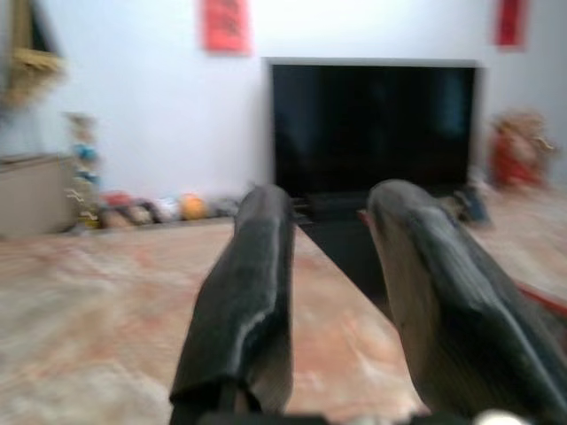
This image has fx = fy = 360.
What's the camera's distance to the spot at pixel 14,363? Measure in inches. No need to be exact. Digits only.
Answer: 17
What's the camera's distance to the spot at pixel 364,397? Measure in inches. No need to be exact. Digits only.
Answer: 14
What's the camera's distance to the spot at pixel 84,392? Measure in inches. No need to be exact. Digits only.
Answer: 15
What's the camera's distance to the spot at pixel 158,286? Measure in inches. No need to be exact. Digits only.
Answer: 25
